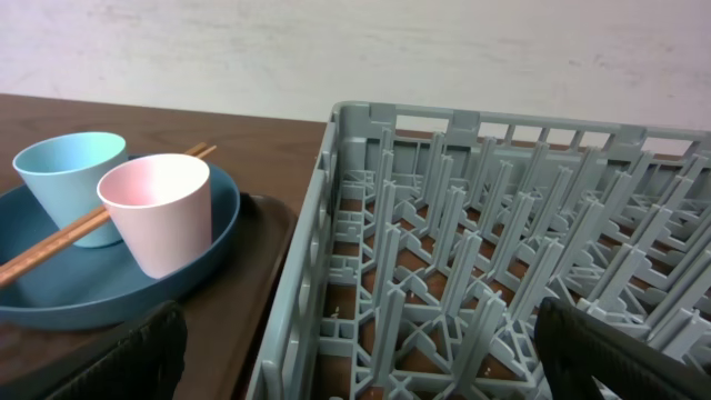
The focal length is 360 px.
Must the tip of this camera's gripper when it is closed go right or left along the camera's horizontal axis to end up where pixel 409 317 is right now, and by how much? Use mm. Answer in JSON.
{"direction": "right", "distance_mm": 43}

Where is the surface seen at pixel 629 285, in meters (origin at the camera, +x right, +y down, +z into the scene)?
(0.237, 0.074, 0.305)

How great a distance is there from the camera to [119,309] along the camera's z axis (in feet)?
0.761

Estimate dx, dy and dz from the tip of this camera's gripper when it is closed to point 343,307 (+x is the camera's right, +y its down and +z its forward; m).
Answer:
(-0.006, 0.051, 0.190)

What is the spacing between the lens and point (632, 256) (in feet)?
0.745

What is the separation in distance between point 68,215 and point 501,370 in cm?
34.9

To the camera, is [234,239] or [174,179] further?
[234,239]

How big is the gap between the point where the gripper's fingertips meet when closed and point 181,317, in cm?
4.6

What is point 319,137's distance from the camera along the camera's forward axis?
0.557m

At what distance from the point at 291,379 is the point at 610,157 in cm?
42.0

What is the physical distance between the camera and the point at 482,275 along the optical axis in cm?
32.3

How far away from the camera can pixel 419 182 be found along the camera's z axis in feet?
1.400

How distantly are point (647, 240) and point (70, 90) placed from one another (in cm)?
82.2

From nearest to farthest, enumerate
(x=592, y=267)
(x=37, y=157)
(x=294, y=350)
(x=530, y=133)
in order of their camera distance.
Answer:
(x=294, y=350) → (x=37, y=157) → (x=592, y=267) → (x=530, y=133)

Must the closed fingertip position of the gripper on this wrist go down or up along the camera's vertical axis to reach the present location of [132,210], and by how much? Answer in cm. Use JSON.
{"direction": "up", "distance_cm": 2.7}

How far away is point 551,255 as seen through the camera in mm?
232

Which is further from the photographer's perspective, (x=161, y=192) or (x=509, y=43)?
(x=509, y=43)

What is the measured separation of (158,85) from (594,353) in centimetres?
67.6

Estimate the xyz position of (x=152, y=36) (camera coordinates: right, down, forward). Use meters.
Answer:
(-0.307, -0.250, 0.551)

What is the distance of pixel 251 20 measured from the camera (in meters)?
0.528

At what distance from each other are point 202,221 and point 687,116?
0.702 metres

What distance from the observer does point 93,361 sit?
6.3 centimetres

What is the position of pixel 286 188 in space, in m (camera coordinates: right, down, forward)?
(-0.079, -0.012, 0.431)

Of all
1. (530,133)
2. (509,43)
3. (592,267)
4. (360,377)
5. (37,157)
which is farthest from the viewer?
(530,133)

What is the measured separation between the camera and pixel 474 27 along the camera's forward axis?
1.667 ft

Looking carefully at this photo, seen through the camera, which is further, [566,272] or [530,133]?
[530,133]

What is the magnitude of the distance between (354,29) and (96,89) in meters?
0.451
